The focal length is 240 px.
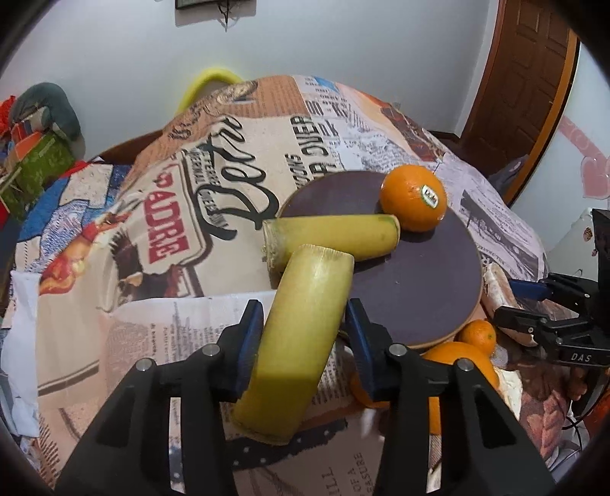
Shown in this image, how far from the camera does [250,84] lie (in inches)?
16.67

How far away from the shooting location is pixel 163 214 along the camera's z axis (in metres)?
0.202

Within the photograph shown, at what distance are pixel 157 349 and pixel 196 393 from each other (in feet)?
0.336

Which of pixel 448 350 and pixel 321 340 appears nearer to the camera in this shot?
pixel 321 340

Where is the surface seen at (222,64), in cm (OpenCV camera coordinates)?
(-44.2, -96.3, 90.8)

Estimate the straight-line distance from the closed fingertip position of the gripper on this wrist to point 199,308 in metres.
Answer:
0.076

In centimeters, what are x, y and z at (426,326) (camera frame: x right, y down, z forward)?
(8.9, 5.9, 15.0)

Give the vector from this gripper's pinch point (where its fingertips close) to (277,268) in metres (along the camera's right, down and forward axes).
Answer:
(-0.018, -0.021, 0.016)

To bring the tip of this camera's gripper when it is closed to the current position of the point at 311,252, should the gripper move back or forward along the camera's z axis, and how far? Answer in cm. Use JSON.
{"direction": "back", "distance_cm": 2.0}

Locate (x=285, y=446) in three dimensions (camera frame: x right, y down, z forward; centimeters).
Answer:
(-1.2, 11.5, 9.8)

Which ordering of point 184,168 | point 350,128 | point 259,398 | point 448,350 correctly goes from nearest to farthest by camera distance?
point 259,398
point 448,350
point 184,168
point 350,128

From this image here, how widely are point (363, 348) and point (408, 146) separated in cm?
39.2

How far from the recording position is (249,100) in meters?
0.388

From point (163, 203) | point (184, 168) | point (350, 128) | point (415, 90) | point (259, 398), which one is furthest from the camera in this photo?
point (415, 90)

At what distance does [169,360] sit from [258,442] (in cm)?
7.5

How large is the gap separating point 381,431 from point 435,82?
2109 mm

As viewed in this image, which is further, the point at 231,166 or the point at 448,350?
the point at 231,166

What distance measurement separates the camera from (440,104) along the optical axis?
1511mm

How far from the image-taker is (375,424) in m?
0.112

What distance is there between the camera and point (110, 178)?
532 mm

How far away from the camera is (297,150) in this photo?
32.6cm

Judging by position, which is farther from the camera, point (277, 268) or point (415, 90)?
point (415, 90)

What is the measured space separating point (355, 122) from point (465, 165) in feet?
0.778

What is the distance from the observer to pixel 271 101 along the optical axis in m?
0.396

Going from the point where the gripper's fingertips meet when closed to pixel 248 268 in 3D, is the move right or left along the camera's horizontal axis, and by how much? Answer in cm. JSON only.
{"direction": "left", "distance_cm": 4.3}

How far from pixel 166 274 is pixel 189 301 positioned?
0.106 feet

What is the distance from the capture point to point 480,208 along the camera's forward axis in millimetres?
271
